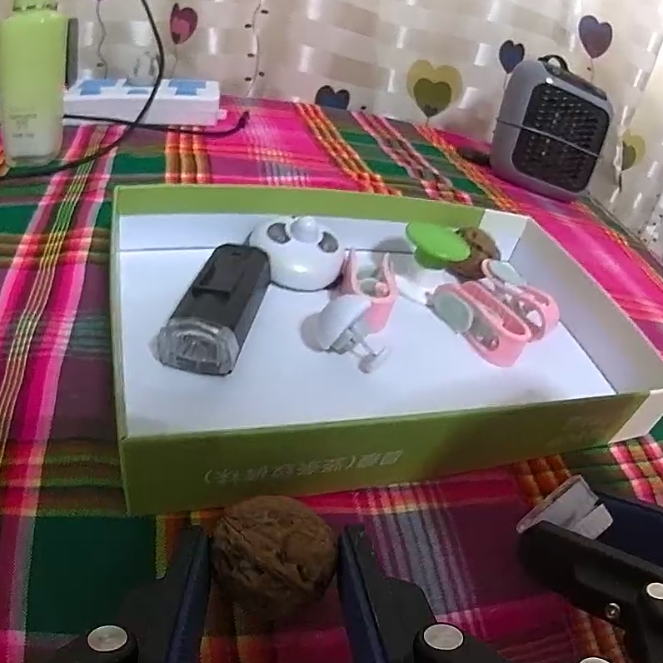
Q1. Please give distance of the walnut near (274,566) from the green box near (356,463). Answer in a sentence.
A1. Between the walnut near (274,566) and the green box near (356,463), the distance is 4.9 cm.

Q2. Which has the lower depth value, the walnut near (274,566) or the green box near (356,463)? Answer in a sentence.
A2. Between the walnut near (274,566) and the green box near (356,463), the lens is nearest to the walnut.

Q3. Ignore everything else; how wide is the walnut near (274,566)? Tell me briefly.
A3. The walnut near (274,566) measures 3.0 cm across.

